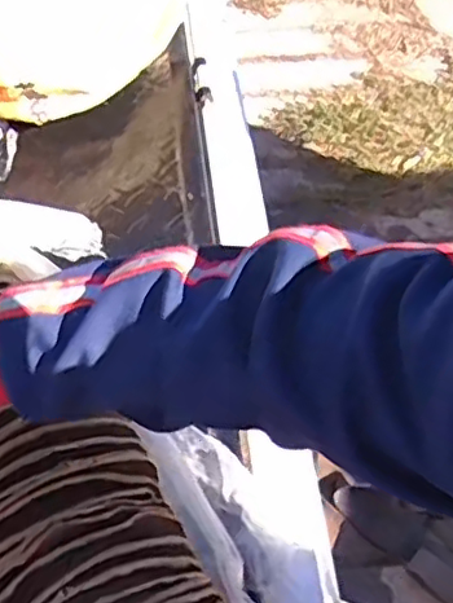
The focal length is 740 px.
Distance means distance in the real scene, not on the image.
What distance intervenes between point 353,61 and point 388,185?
0.515m

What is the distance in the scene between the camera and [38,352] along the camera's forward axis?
0.416m

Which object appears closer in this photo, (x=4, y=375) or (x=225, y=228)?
(x=4, y=375)

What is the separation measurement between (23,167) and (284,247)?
22.67 inches

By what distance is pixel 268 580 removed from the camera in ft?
2.016

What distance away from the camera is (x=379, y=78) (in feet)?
6.726

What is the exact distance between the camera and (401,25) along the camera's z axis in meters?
2.198

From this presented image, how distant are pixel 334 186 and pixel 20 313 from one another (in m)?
1.540

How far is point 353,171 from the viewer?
189.9 cm

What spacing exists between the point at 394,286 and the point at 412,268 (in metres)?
0.012

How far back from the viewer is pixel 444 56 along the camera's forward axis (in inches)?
84.07

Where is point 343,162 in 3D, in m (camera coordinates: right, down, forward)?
(0.301, -0.363, 1.918)

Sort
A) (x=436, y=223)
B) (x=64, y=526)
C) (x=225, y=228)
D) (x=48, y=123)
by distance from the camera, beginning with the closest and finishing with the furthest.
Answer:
1. (x=64, y=526)
2. (x=48, y=123)
3. (x=225, y=228)
4. (x=436, y=223)

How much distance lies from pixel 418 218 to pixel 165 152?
3.535 feet

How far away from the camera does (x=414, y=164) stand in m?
1.905

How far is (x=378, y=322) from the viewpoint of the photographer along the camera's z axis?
0.303 metres

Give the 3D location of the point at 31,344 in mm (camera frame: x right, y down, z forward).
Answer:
(-111, 24, 415)

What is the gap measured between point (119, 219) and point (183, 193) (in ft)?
0.257

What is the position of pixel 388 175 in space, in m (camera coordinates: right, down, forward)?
(0.416, -0.328, 1.919)

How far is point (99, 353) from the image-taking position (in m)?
0.401

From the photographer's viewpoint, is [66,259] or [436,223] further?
[436,223]

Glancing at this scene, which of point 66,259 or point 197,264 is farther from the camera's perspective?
point 66,259

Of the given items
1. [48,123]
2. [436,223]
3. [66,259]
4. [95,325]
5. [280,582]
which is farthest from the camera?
[436,223]
